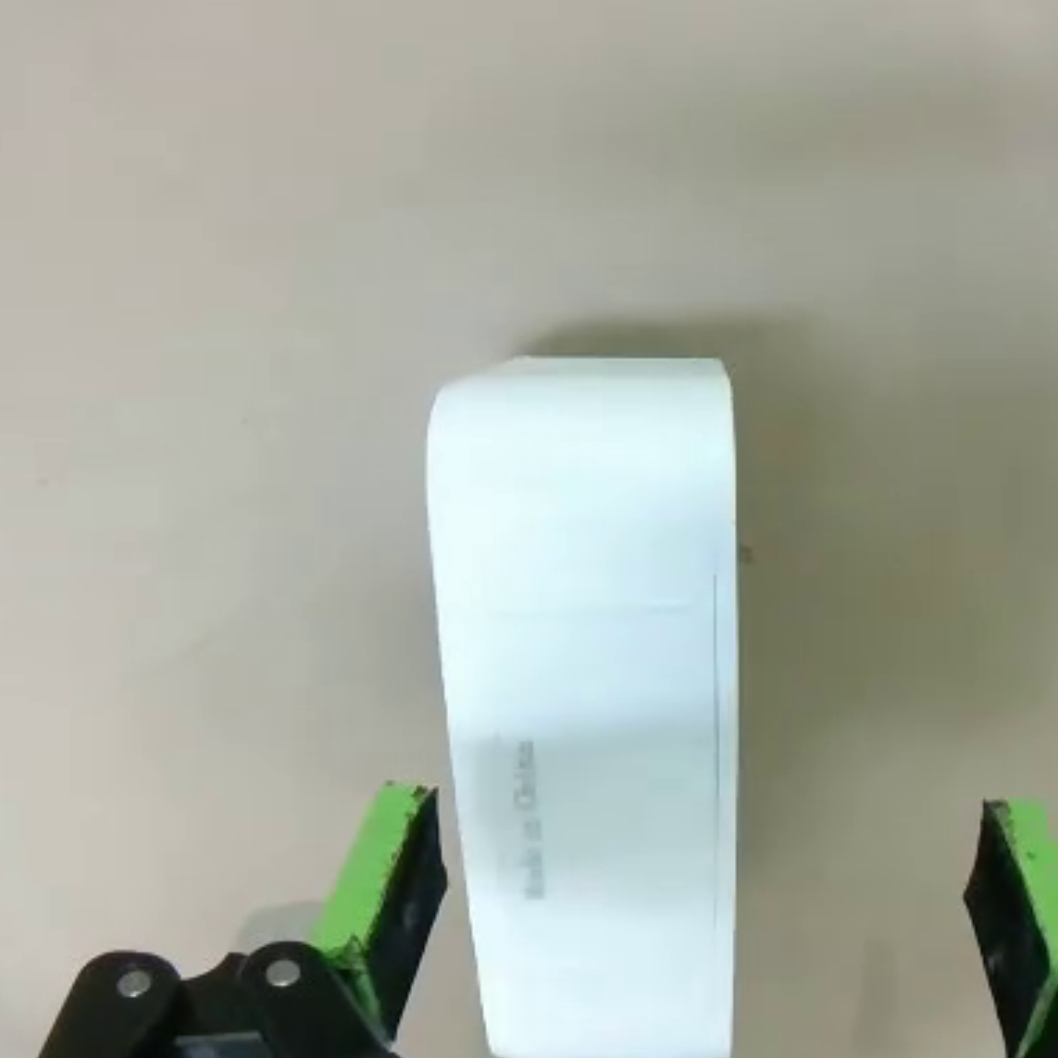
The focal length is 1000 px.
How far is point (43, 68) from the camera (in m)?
0.201
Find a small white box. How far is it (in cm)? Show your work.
Location: (590, 681)
Edges: (448, 713), (737, 713)
Span in the image = 737 − 448 = 289 px
Physical span ≈ 4.5 cm
Depth = focal length × physical span / span in the image = 1000 × 4.5 / 289 = 15.6 cm
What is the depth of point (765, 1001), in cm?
24.7
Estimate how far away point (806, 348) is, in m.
0.210
